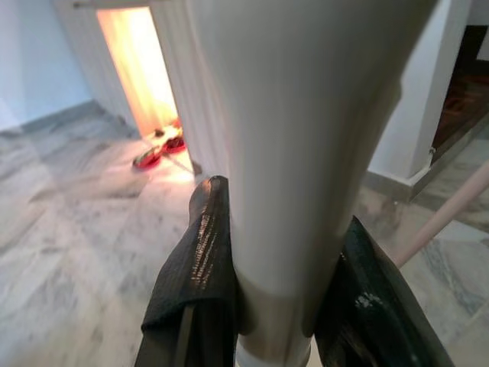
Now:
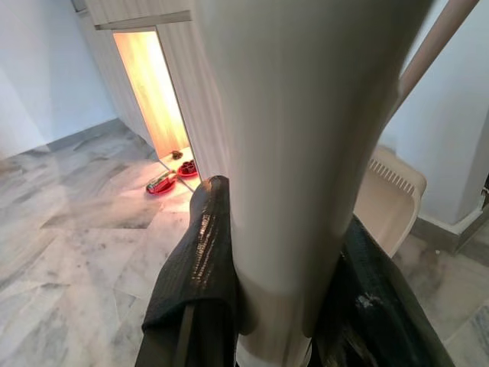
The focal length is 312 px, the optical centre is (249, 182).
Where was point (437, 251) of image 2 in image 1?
[395, 202]
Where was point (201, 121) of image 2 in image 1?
[193, 93]
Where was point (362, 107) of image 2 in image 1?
on the gripper
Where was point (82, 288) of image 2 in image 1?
[82, 250]
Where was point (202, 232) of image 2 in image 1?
on the gripper
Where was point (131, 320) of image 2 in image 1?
[134, 271]
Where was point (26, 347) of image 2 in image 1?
[36, 300]
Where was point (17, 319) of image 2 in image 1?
[21, 279]
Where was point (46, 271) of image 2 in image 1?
[43, 239]
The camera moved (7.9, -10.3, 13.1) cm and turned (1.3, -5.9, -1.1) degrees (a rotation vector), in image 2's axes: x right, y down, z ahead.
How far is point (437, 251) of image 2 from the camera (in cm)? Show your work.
Match in image 1: (395, 202)
Lens distortion: small
Corrected for the turn = (395, 202) rotated by (-1.3, 5.9, 1.1) degrees = (436, 214)
Shift in y = 214 - 251 = -37 px
Pixels from centre = 214 - 182 = 32 px
Depth = (focal length * move down - pixels from centre * move ahead) / shift = (312 * (-10.3) - 32 * 13.1) / (-37) = (-3213.6 - 419.2) / (-37) = -3632.8 / (-37) = 98.2 cm
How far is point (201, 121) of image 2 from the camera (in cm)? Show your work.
Match in image 1: (193, 93)
Lens distortion: small
Corrected for the turn = (193, 93) rotated by (-1.3, 5.9, 1.1) degrees = (228, 101)
Shift in x = 228 - 201 = 27 px
Pixels from centre = 228 - 249 = -21 px
Depth = (focal length * move right - pixels from centre * move ahead) / shift = (312 * 7.9 - (-21) * 13.1) / 27 = (2464.8 - (-275.1)) / 27 = 2739.9 / 27 = 101.5 cm
